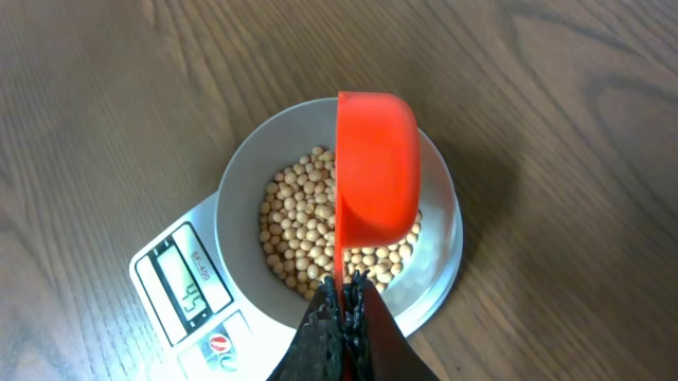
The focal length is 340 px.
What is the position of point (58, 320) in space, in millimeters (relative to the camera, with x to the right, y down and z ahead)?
(-213, 101, 262)

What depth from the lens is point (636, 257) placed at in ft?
0.715

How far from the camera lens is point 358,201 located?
3.83 inches

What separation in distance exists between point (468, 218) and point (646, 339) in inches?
4.82

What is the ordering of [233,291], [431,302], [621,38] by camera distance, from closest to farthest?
[431,302] → [233,291] → [621,38]

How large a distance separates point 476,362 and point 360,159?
185 millimetres

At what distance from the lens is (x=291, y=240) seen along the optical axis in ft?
0.651

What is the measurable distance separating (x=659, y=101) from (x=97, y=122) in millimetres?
448

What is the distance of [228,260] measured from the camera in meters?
0.170

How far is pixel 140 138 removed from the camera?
11.63 inches

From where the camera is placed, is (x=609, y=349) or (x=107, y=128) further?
(x=107, y=128)

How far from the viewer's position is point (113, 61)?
1.058ft

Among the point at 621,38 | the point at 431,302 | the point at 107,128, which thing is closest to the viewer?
the point at 431,302

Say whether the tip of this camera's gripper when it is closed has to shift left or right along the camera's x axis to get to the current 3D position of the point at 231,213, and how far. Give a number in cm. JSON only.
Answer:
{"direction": "left", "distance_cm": 5.6}

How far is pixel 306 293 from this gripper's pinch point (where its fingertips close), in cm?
10.1

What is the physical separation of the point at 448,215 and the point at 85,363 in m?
0.279

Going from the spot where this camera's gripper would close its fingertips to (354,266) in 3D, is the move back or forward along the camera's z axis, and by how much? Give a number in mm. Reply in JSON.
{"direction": "forward", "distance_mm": 101}

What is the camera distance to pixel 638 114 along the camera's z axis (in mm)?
241

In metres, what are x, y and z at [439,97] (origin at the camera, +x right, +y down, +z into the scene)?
(0.080, -0.070, 0.266)

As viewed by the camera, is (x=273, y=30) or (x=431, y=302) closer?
(x=431, y=302)

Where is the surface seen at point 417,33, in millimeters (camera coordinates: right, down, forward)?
(68, -129, 284)

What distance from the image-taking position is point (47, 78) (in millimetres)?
328

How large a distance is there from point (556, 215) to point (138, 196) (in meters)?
0.316

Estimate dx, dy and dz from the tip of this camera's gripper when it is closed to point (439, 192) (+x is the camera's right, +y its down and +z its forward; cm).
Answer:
(5.1, -3.3, 7.6)

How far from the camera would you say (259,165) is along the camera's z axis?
0.647 ft

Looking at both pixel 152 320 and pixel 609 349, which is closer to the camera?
pixel 609 349

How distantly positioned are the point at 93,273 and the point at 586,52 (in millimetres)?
418
